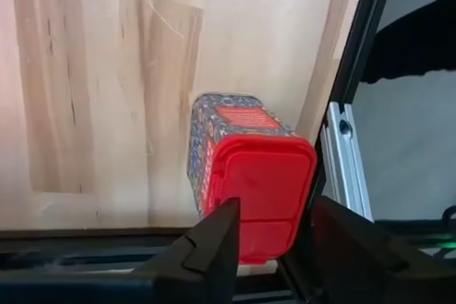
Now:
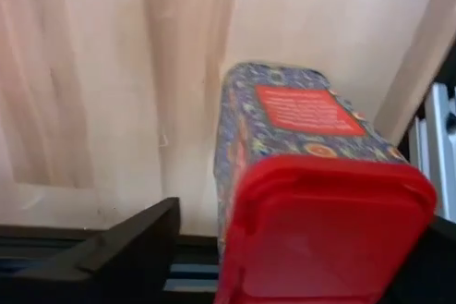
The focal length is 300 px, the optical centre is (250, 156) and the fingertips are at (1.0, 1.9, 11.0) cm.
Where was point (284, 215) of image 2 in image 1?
[239, 164]
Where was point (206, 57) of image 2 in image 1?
[180, 92]
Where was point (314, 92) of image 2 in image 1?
[252, 109]
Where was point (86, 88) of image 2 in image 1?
[95, 116]
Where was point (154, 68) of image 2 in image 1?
[144, 100]
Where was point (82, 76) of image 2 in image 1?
[93, 107]
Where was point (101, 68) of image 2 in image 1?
[107, 101]
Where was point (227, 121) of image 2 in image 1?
[197, 132]
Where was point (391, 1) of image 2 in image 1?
[295, 53]
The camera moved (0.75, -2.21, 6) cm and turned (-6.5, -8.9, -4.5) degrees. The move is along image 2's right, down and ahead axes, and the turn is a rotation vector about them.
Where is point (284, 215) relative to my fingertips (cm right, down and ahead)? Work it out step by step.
Match in image 1: (239, 164)
Lens distortion: small
With the camera's turn undone = (239, 164) rotated by (6.5, 8.9, 4.5) degrees = (287, 131)
Parallax in y = 131 - 215 = -84 px
Pixels from centre = 131 - 156 = -25 px
Depth = (focal length · move down - pixels from centre · move ahead) / parallax = (300 · (-2.21) - (-25) · 6) / (-84) = (-663 - (-150)) / (-84) = -513 / (-84) = 6.1 cm
Right of the camera = (x - centre x) · depth / focal length = (284 - 250) · 6.1 / 300 = 0.7 cm
Down from the camera = (y - centre y) · depth / focal length = (215 - 156) · 6.1 / 300 = 1.2 cm
From the fingertips = (right, down, depth) - fingertips = (0.7, 1.2, 6.1) - (1.0, 1.9, 11.0) = (-0.3, -0.7, -4.9) cm
Between the fingers? no
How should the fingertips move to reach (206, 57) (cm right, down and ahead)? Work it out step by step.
Match in image 1: (180, 92)
Lens distortion: small
With the camera's turn undone = (180, 92) rotated by (6.5, 8.9, 4.5) degrees = (233, 54)
Parallax in x = 233 - 206 = 27 px
Pixels from centre = 233 - 250 = -17 px
Depth = (focal length · move right - pixels from centre · move ahead) / parallax = (300 · 0.75 - (-17) · 6) / 27 = (225 - (-102)) / 27 = 327 / 27 = 12.1 cm
Right of the camera = (x - centre x) · depth / focal length = (206 - 250) · 12.1 / 300 = -1.8 cm
Down from the camera = (y - centre y) · depth / focal length = (57 - 156) · 12.1 / 300 = -4.0 cm
From the fingertips = (right, down, depth) - fingertips = (-1.8, -4.0, 12.1) - (1.0, 1.9, 11.0) = (-2.8, -5.9, 1.1) cm
Between the fingers? no
